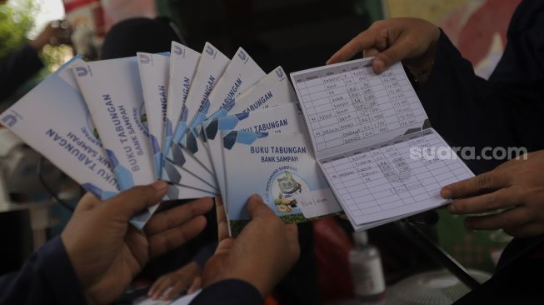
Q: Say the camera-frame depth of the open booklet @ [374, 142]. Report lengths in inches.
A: around 28.0 inches
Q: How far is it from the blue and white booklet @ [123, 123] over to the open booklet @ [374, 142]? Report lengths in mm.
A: around 252 millimetres
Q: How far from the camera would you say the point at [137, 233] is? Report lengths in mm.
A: around 660 millimetres
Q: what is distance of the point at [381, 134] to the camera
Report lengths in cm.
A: around 71.2 centimetres
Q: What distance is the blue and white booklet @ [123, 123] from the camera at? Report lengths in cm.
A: around 64.4 centimetres
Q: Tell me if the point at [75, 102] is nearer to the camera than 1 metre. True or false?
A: true
